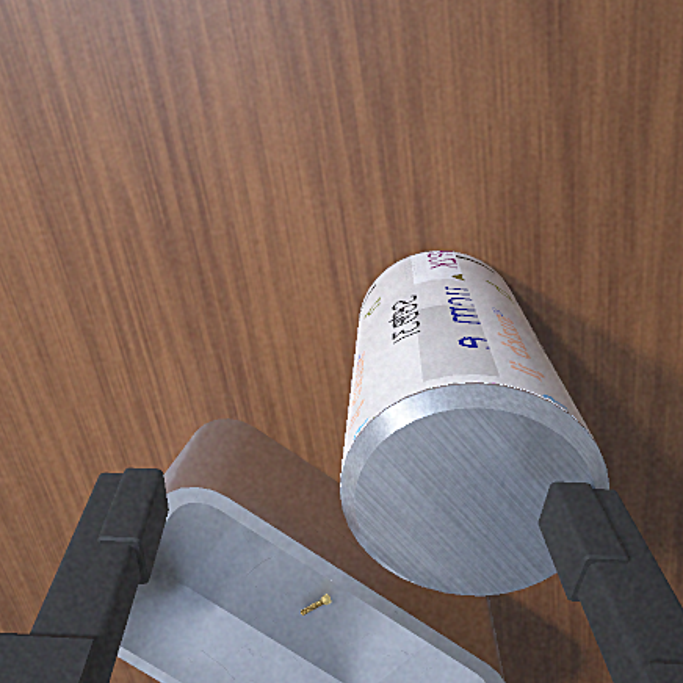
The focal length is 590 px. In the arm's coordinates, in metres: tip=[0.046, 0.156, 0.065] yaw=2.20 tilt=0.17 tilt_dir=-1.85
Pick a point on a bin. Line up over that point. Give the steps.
Bin: pixel (256, 597)
Spot straight below the gripper: (356, 453)
Error right in the picture ≈ -0.053 m
Error up in the picture ≈ -0.187 m
Picture right, in the arm's axes = (cos(yaw), sin(yaw)) = (cos(2.20), sin(2.20)) = (-0.589, 0.808)
Picture up, in the arm's axes = (-sin(yaw), cos(yaw)) = (-0.808, -0.589)
Move = error right × picture right + error up × picture up = -0.053 × (-0.589, 0.808) + (-0.187) × (-0.808, -0.589) = (0.182, 0.067) m
Goal = tip + move = (0.046, 0.156) + (0.182, 0.067) = (0.228, 0.223) m
Distance to move = √(0.182² + 0.067²) = 0.194 m
Lined up before moving (within 0.02 m)? 0.194 ≥ 0.02, so no
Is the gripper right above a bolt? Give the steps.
Bolt: pixel (317, 605)
Spot straight below the gripper: (356, 453)
Error right in the picture ≈ -0.018 m
Error up in the picture ≈ -0.182 m
Picture right, in the arm's axes = (cos(yaw), sin(yaw)) = (cos(2.20), sin(2.20)) = (-0.589, 0.808)
Picture up, in the arm's axes = (-sin(yaw), cos(yaw)) = (-0.808, -0.589)
Move = error right × picture right + error up × picture up = -0.018 × (-0.589, 0.808) + (-0.182) × (-0.808, -0.589) = (0.158, 0.093) m
Goal = tip + move = (0.046, 0.156) + (0.158, 0.093) = (0.204, 0.249) m
Distance to move = √(0.158² + 0.093²) = 0.183 m
Lined up (within 0.02 m)? 0.183 ≥ 0.02, so no
